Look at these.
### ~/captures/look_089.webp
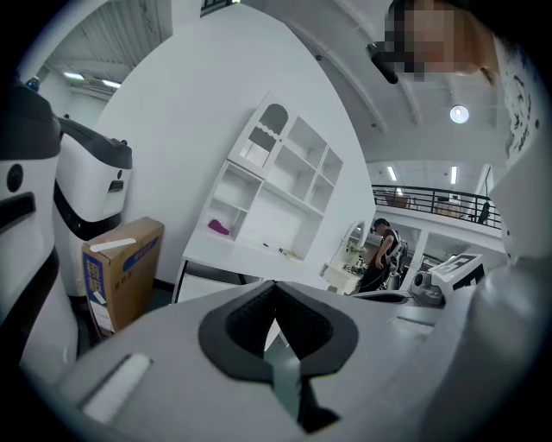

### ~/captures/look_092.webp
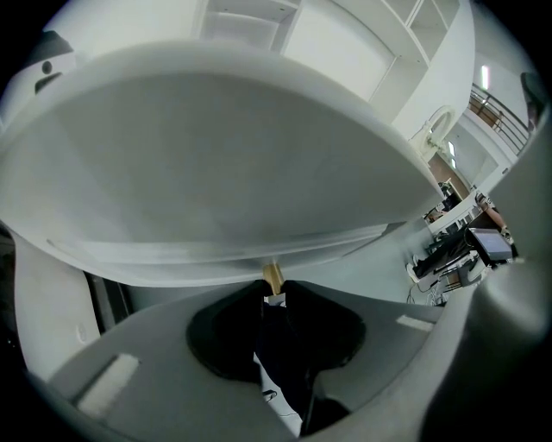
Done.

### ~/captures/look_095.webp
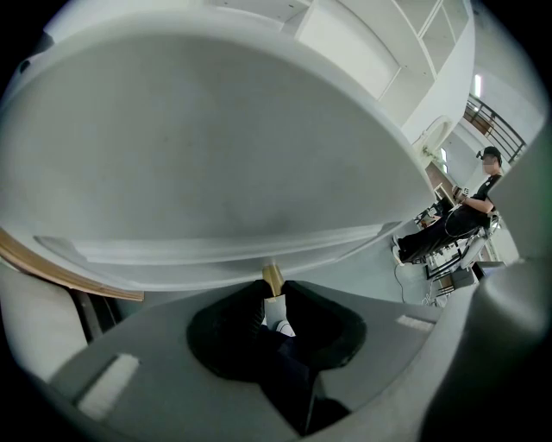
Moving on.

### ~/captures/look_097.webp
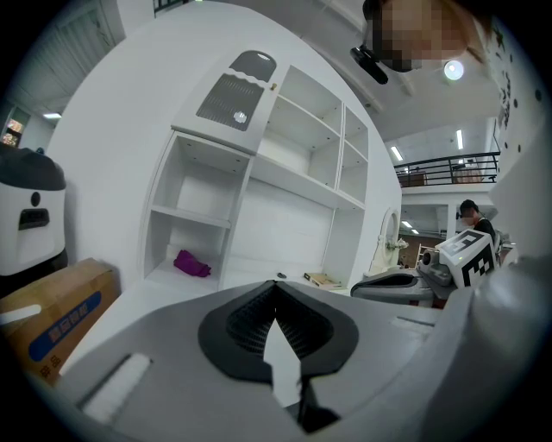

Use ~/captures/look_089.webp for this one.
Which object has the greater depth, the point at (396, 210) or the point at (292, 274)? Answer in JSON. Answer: {"result": "point at (396, 210)"}
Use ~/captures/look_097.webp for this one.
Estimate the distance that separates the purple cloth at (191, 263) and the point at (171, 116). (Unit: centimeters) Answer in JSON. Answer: {"result_cm": 71.8}
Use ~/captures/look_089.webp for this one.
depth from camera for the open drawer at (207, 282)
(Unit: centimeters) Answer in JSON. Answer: {"result_cm": 54.3}
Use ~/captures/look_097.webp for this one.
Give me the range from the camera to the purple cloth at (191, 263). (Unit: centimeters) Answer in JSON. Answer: {"result_cm": 46.4}
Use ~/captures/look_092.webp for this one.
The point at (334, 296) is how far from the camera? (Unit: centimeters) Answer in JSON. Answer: {"result_cm": 6.1}
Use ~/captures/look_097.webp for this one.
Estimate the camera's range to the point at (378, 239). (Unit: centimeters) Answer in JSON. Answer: {"result_cm": 126.5}
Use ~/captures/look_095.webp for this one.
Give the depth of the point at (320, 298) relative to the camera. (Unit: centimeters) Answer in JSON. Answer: {"result_cm": 6.5}
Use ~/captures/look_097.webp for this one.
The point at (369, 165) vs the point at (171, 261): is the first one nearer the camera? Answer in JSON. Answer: {"result": false}
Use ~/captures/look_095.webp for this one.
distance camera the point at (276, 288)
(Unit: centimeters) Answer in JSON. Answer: {"result_cm": 10.0}
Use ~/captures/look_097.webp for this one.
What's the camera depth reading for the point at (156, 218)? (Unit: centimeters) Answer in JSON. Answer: {"result_cm": 34.2}
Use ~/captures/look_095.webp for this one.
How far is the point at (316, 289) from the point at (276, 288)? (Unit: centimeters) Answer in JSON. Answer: {"result_cm": 3.7}
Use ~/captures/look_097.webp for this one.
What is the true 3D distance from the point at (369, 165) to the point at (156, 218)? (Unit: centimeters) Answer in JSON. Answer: {"result_cm": 112.4}
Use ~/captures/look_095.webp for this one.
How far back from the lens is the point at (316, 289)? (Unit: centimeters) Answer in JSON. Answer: {"result_cm": 7.5}
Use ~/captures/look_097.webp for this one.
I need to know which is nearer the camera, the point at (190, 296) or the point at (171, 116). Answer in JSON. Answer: {"result": "point at (190, 296)"}
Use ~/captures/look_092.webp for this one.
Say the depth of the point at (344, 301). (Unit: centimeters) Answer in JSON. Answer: {"result_cm": 5.4}
